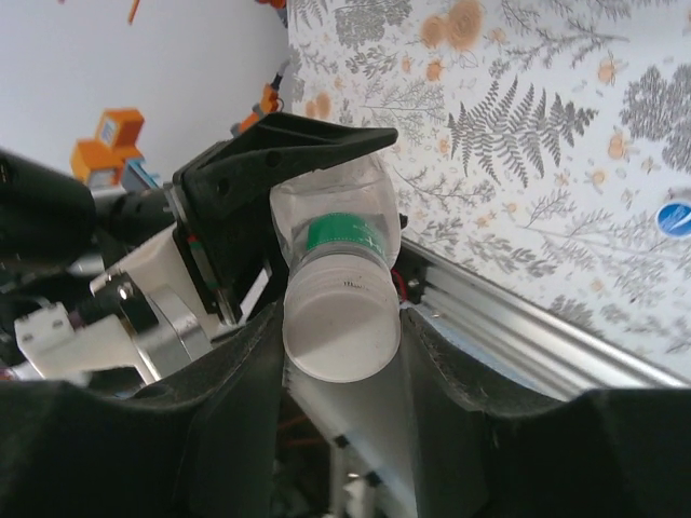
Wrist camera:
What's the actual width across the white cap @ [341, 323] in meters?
0.04 meters.
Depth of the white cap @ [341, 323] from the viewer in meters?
0.14 meters.
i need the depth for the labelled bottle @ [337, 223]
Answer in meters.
0.18 meters.
